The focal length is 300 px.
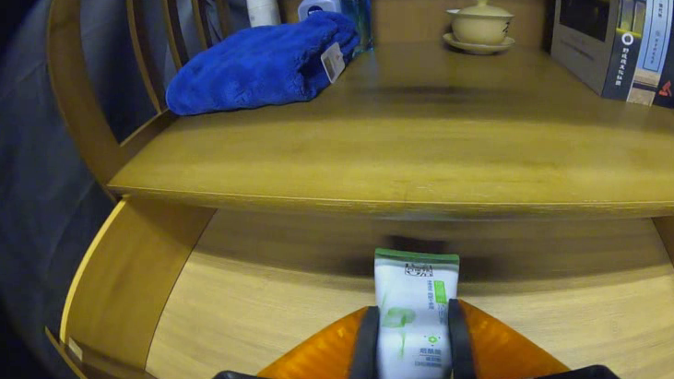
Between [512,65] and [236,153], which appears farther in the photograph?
[512,65]

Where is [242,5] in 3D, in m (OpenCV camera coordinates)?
(-0.175, -0.324, 0.379)

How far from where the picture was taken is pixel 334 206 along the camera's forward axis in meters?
0.158

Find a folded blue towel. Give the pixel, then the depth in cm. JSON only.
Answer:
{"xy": [263, 68], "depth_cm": 24.0}

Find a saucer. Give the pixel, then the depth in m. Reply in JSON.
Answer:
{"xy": [480, 49], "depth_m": 0.308}

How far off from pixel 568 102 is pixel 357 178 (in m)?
0.206

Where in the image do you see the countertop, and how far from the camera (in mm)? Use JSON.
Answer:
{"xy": [442, 160], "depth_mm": 165}

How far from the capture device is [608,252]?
0.635 feet

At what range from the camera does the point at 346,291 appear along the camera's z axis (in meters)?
0.249

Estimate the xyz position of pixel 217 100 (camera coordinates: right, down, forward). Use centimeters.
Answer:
(-12.5, -9.9, 27.4)

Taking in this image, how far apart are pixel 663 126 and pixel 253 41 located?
435mm

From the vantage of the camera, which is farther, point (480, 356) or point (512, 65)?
point (512, 65)

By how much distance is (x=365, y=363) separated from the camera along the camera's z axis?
9.0cm

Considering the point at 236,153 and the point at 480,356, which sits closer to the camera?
the point at 480,356

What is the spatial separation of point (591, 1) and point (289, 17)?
45.1 cm

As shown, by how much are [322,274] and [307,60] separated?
0.719 feet

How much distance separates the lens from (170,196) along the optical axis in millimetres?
203

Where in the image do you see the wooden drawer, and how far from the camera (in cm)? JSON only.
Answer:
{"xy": [247, 307], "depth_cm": 25.7}

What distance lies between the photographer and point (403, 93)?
24.5 centimetres

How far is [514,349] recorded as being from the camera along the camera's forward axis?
8.0cm

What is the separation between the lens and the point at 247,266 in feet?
0.965
